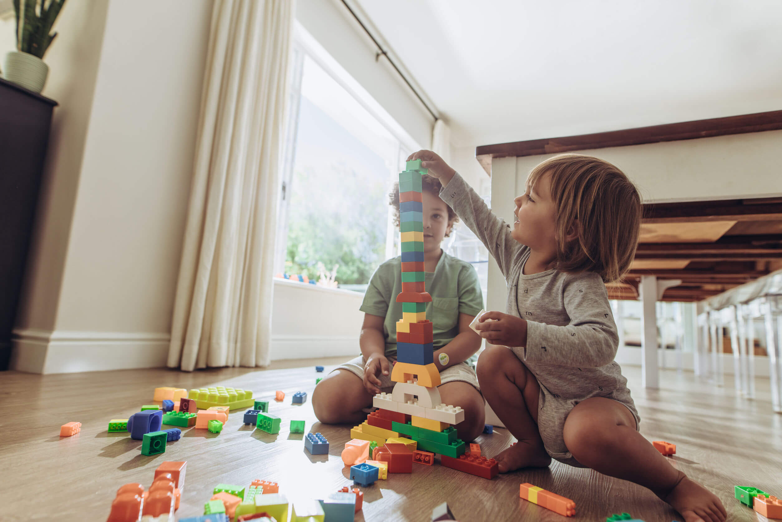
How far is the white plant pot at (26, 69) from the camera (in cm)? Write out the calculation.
Edge pixels: (5, 62), (46, 78)
Real size ≈ 16.3 cm
Size in the image = √((46 − 5)² + (78 − 62)²) = 44 px
Focal length ≈ 430 px
Depth = focal length × real size / size in the image = 430 × 16.3 / 44 = 159.3 cm
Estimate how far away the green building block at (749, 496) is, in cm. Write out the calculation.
Edge pixels: (734, 486), (769, 494)
Real size ≈ 5.5 cm
Size in the image = √((769 − 734)² + (494 − 486)²) = 36 px
Depth = focal length × real size / size in the image = 430 × 5.5 / 36 = 65.7 cm
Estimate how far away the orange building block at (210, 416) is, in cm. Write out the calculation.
Edge pixels: (196, 419), (227, 419)
Real size ≈ 6.5 cm
Size in the image = 227 − 196 = 31 px
Depth = focal length × real size / size in the image = 430 × 6.5 / 31 = 90.2 cm
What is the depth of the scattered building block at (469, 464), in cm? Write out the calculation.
Edge pixels: (440, 456), (498, 470)
Real size ≈ 9.9 cm
Size in the image = √((498 − 440)² + (470 − 456)²) = 60 px
Depth = focal length × real size / size in the image = 430 × 9.9 / 60 = 71.0 cm
